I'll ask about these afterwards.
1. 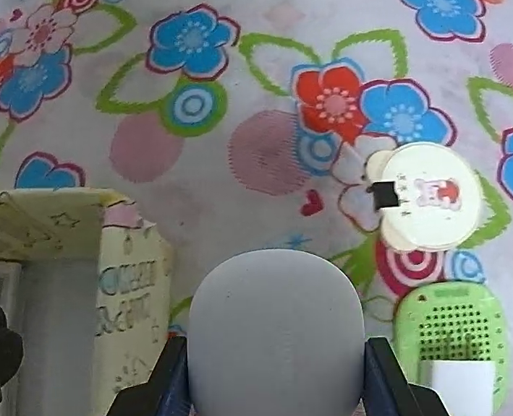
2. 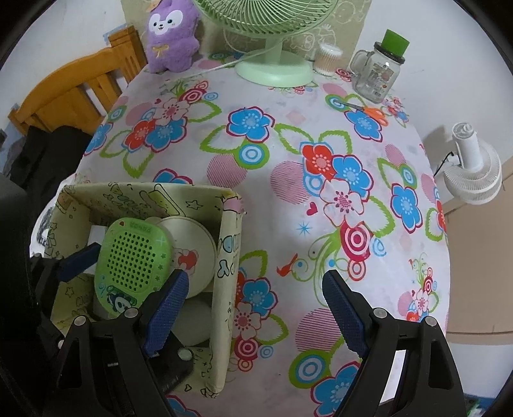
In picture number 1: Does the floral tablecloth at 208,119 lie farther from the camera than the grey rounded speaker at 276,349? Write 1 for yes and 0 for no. 1
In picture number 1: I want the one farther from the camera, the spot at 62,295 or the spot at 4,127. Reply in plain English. I think the spot at 4,127.
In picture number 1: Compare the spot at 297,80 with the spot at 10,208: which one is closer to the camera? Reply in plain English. It's the spot at 10,208.
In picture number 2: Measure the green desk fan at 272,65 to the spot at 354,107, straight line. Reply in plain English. It's about 18.9 cm.
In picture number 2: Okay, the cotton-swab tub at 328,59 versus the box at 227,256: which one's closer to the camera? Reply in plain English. That would be the box.
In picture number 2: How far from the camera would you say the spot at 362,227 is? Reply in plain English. The spot at 362,227 sits about 23.4 cm away.
